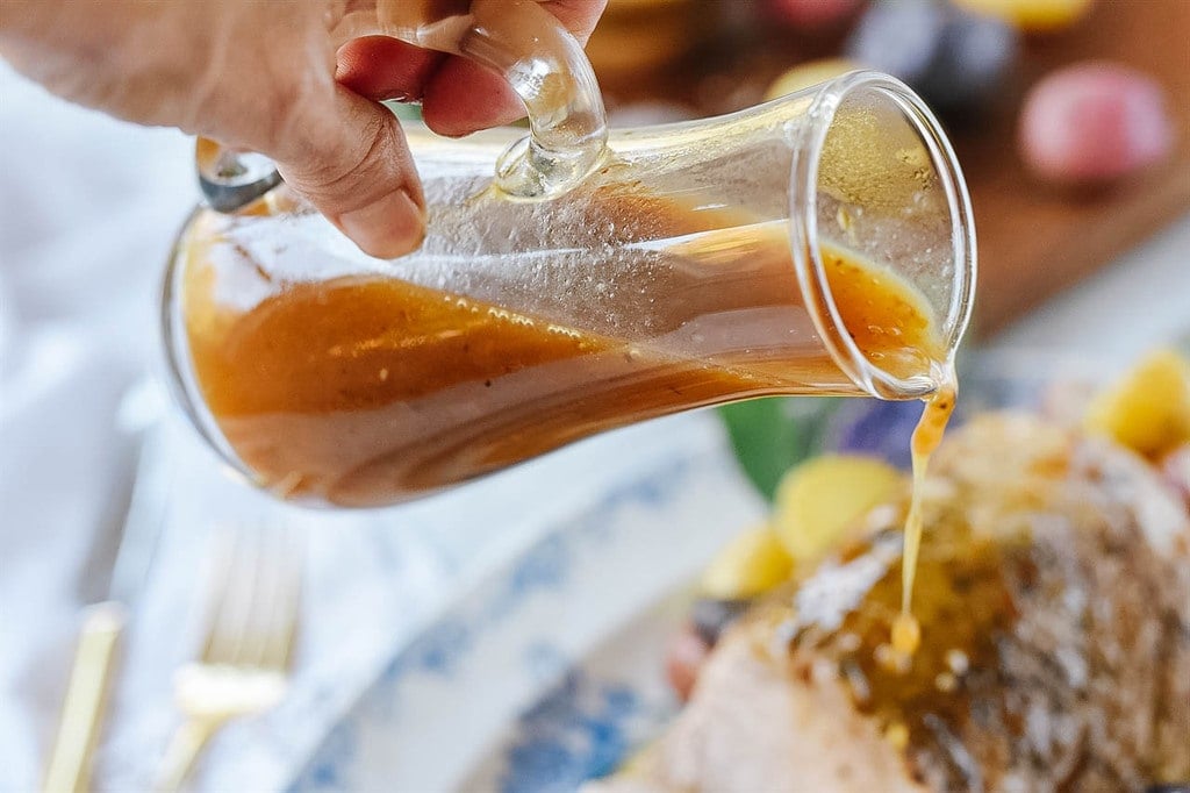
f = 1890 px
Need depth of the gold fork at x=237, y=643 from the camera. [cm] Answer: Maybe 52 centimetres.
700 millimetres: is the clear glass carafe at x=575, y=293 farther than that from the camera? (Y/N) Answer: N
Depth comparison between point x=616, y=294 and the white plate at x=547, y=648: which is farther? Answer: The more distant is the white plate at x=547, y=648.
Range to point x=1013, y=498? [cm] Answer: Somewhere near 47 centimetres.
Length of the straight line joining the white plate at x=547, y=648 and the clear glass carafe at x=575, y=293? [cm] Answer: Close to 19 centimetres.
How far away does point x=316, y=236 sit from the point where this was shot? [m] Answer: I'd say 0.39 metres.
